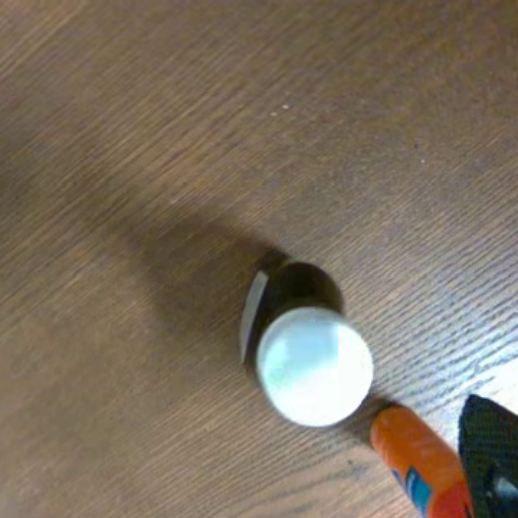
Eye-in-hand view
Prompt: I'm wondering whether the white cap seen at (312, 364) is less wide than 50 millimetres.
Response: Yes.

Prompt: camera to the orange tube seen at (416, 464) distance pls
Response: 186 millimetres.

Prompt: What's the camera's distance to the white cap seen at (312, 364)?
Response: 128 millimetres.

